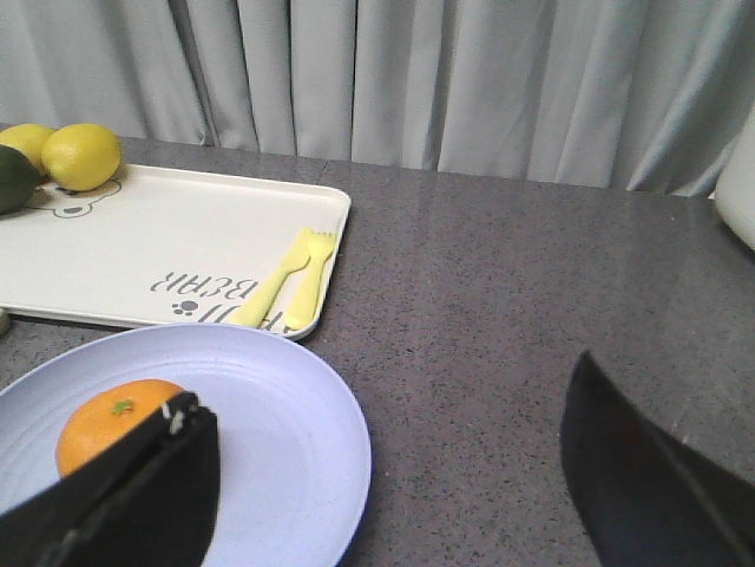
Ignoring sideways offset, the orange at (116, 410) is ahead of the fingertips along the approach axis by 0.15 meters.
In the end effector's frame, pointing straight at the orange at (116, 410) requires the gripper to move down.
